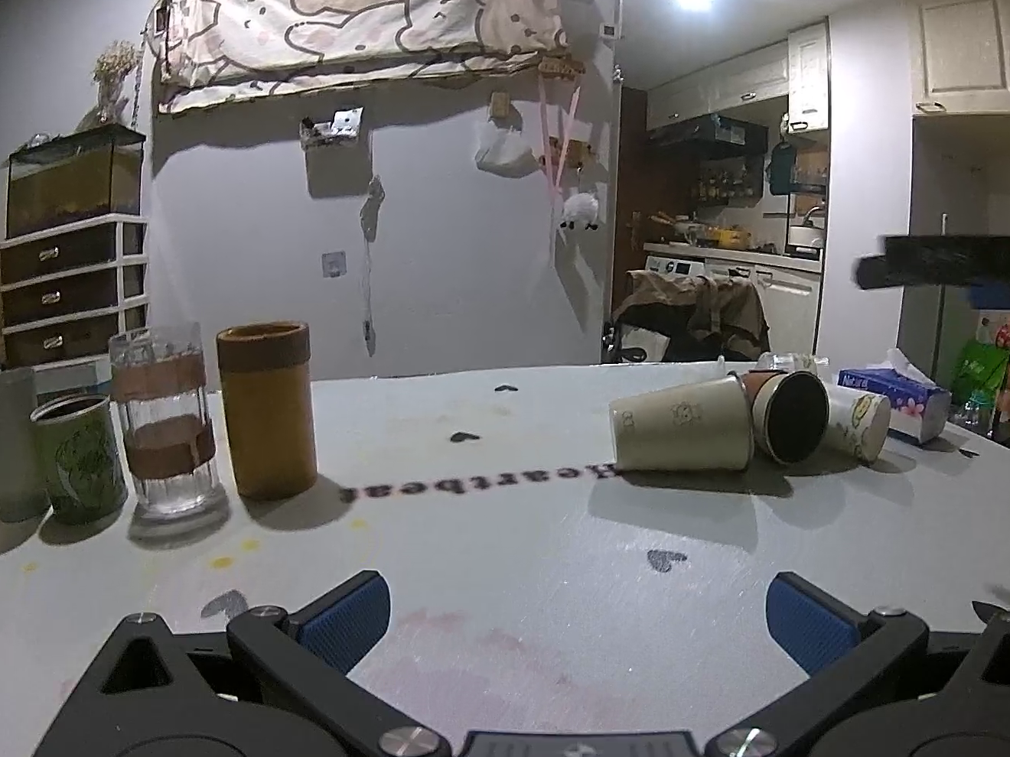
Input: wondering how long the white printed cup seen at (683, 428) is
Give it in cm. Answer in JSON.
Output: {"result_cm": 10}
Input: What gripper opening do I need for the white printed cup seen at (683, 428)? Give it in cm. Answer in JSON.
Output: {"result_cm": 6}
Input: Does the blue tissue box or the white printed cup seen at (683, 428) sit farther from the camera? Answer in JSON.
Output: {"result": "blue tissue box"}
